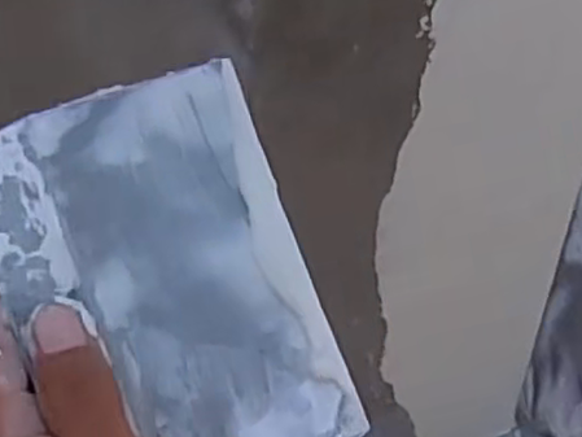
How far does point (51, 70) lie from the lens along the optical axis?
0.411m

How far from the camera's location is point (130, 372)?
0.296 meters

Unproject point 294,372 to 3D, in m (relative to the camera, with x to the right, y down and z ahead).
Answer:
(0.002, 0.054, 0.311)

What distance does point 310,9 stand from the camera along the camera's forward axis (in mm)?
443

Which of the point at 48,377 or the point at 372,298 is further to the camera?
the point at 372,298

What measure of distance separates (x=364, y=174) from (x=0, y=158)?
293 mm

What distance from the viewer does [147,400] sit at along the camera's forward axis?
296 millimetres

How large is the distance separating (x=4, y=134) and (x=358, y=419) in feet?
0.511

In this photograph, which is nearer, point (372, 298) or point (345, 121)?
point (345, 121)

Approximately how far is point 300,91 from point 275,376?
0.706 ft

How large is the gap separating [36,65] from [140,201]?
5.51 inches

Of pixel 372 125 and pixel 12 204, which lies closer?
pixel 12 204

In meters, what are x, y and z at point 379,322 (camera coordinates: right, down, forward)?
(0.069, 0.079, 0.665)

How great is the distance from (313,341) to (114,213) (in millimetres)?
82

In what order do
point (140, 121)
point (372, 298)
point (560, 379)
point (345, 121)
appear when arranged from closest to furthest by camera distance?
point (140, 121)
point (560, 379)
point (345, 121)
point (372, 298)

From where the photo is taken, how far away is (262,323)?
31.0 cm

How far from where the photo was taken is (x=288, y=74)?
1.543 ft

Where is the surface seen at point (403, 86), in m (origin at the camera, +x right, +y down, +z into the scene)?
(0.067, -0.079, 0.506)

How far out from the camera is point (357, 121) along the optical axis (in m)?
0.514

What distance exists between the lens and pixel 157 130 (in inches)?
12.10

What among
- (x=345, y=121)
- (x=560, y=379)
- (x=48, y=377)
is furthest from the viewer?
(x=345, y=121)

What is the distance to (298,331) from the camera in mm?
313
